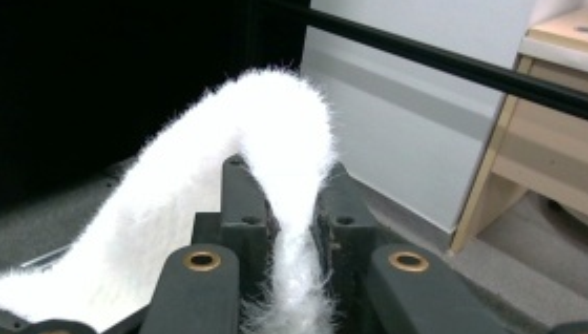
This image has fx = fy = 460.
In this image, the depth of the point at (152, 93) is roughly 157 cm.
The estimated depth of the point at (49, 53) from the camera is 123 cm.
The point at (572, 167) appears at a camera distance of 125 cm.
For the point at (389, 99) versus the point at (51, 70), the deeper object is the point at (389, 99).
The camera's distance to the point at (297, 24) comes out to 137 cm.
The z-distance from the camera to the point at (544, 257) is 159 cm.
The vector from the point at (51, 70) to the point at (297, 24) has a length of 74 cm.
